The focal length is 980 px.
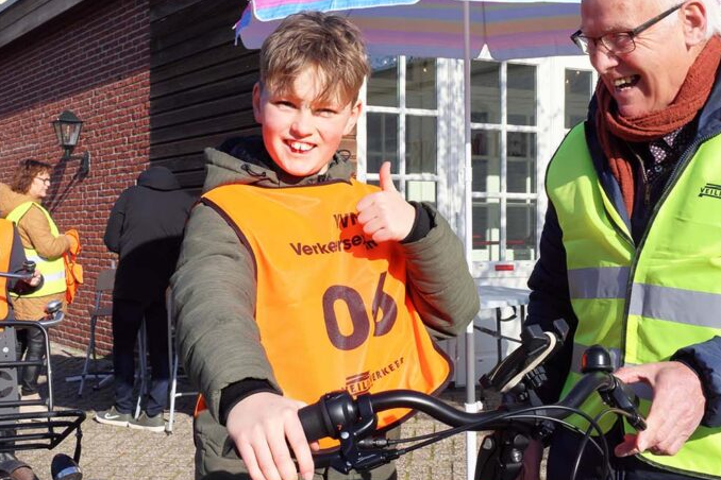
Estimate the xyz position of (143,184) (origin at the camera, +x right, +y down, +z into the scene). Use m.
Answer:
(-1.75, -0.45, 7.81)

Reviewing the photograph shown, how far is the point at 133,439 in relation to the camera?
7.30 meters

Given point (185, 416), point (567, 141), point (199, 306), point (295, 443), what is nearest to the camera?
point (295, 443)

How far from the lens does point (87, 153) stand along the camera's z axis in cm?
1196

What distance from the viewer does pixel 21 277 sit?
4.00m

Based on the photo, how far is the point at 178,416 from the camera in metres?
8.18

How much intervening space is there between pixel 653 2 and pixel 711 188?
0.37 m

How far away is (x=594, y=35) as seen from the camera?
6.46 ft

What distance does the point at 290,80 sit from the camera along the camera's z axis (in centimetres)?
192

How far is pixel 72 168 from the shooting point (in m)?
12.4

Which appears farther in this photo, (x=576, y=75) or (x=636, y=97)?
(x=576, y=75)

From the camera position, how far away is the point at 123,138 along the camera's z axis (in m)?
11.1

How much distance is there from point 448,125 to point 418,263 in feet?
21.5

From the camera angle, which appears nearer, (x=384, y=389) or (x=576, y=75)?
(x=384, y=389)

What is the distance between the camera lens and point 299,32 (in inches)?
76.2

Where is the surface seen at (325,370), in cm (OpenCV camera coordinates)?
(-7, 25, 191)

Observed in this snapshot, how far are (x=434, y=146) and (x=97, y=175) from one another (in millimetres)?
5049

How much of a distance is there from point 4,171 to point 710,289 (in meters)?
14.6

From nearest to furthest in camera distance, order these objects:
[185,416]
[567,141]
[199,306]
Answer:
1. [199,306]
2. [567,141]
3. [185,416]

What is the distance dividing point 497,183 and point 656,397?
739 centimetres

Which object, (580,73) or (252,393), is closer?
(252,393)

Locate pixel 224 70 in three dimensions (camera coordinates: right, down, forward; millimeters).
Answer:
(-1256, -1570, 9036)

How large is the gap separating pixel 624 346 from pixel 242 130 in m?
6.92
